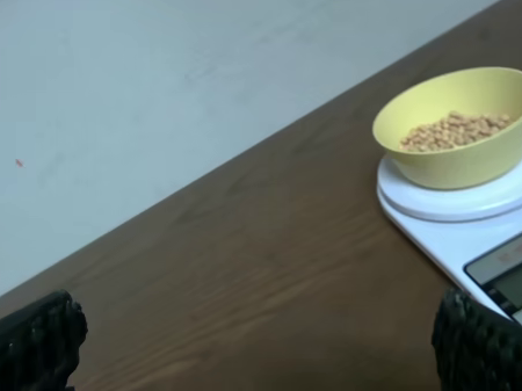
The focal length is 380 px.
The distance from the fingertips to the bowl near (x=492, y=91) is 0.307 meters.
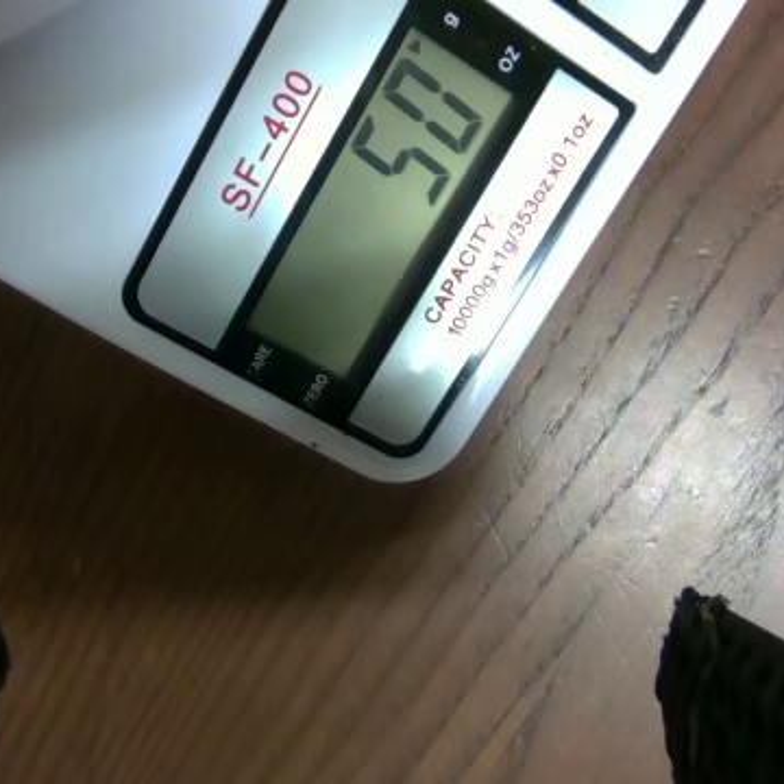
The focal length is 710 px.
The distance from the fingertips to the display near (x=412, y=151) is 0.075 meters.
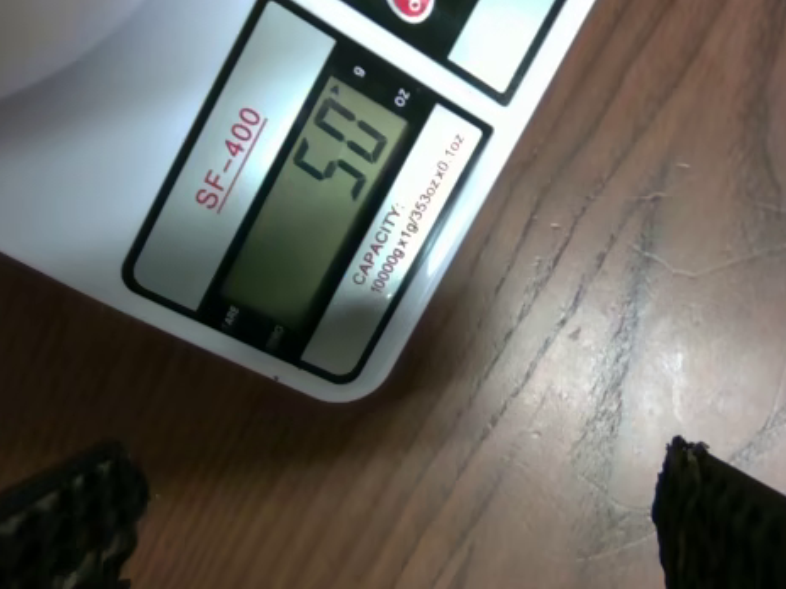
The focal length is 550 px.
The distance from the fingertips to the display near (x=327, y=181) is 0.064 meters.
